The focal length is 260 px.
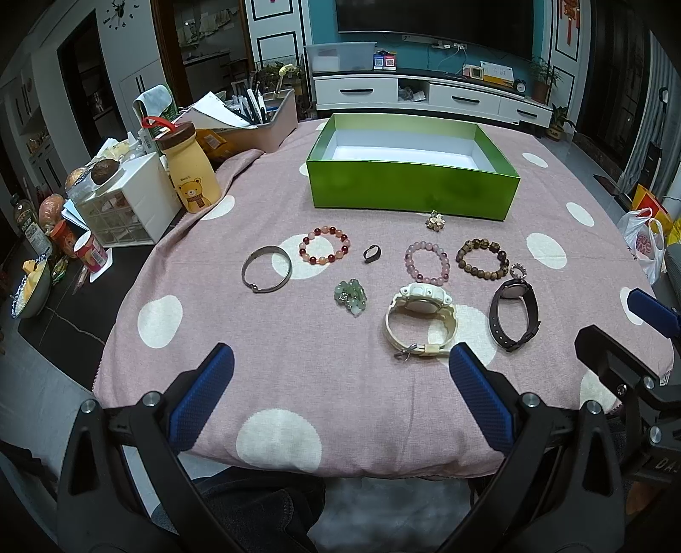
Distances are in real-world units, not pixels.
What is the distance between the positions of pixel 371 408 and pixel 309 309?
0.111m

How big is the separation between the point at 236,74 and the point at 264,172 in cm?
376.3

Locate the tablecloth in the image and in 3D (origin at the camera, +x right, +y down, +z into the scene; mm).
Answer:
[298,383], at (-35, 95, 203)

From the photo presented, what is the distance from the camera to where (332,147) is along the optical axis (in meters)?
0.434

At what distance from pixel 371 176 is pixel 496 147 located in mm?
216

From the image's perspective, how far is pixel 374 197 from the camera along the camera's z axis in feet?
1.065

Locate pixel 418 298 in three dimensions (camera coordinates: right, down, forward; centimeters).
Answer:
(6.6, 2.4, 21.2)

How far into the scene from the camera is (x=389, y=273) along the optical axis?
272mm

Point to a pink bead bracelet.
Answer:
[427, 263]

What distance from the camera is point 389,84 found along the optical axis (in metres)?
1.498

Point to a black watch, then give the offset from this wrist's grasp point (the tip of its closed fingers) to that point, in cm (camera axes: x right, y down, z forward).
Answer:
(514, 314), offset (18.1, 1.1, 9.5)

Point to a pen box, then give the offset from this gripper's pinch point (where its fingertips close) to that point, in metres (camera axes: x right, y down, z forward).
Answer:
(264,115), offset (-0.156, -0.353, 0.326)

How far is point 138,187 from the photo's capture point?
11.17 inches

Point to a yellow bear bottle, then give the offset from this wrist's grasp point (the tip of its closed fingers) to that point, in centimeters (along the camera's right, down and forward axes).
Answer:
(194, 170), offset (-21.9, -18.3, 19.9)

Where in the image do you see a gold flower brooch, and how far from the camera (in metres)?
[435,220], 0.303 metres

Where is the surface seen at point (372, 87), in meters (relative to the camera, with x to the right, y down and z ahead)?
(0.226, -1.291, 1.524)

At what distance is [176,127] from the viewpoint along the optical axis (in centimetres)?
29.6

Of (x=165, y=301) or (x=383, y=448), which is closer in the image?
(x=383, y=448)

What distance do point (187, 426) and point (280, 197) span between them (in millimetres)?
353

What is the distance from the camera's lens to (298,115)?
1708 mm

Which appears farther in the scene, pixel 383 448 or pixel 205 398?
pixel 383 448

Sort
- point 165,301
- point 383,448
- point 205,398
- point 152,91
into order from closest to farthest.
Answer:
point 205,398 < point 383,448 < point 165,301 < point 152,91

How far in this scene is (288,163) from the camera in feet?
1.457
